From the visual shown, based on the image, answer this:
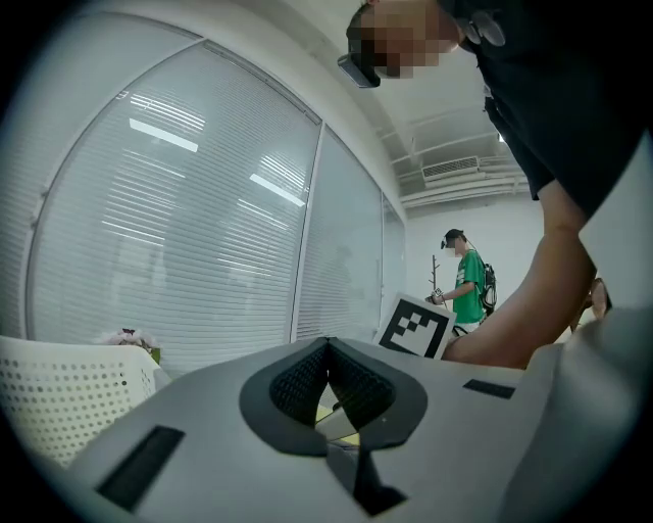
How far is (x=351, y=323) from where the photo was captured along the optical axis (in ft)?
3.51

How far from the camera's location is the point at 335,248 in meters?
0.98

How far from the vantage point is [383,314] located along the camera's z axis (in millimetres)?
1494

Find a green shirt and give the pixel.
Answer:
(468, 305)

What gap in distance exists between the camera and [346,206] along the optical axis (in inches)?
43.47

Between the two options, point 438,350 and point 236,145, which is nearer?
point 438,350

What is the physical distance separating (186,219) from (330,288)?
778 millimetres

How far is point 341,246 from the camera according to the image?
1.03 m

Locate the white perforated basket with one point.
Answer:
(61,399)

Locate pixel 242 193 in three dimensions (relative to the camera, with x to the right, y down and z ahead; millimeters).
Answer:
(-352, -287, 564)

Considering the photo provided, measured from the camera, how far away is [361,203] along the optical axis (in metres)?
1.29

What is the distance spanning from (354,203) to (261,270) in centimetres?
92.2

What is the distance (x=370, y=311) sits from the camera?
4.256 ft

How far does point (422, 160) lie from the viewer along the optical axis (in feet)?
6.65

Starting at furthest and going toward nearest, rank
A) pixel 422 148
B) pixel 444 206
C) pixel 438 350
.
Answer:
pixel 444 206 → pixel 422 148 → pixel 438 350

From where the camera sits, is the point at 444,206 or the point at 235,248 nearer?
the point at 235,248

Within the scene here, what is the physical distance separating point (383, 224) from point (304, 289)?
125.7cm

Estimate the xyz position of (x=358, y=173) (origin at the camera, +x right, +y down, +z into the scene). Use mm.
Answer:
(297, -837, 1309)

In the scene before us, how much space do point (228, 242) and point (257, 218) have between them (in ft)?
0.55
